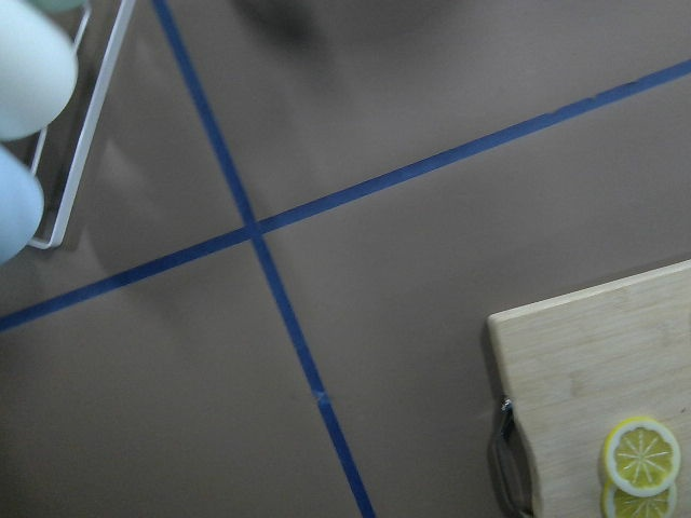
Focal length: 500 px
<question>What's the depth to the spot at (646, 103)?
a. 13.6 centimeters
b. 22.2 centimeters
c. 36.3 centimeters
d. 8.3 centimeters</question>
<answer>c.</answer>
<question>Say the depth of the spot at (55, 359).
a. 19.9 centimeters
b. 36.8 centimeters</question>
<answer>b.</answer>
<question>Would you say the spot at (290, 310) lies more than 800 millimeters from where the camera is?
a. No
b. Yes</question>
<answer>a.</answer>
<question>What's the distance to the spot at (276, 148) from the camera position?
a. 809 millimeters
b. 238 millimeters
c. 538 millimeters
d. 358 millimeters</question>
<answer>d.</answer>
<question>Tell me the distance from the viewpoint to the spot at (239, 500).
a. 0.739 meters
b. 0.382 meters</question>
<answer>b.</answer>
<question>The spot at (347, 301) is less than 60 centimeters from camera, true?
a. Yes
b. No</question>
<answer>a.</answer>
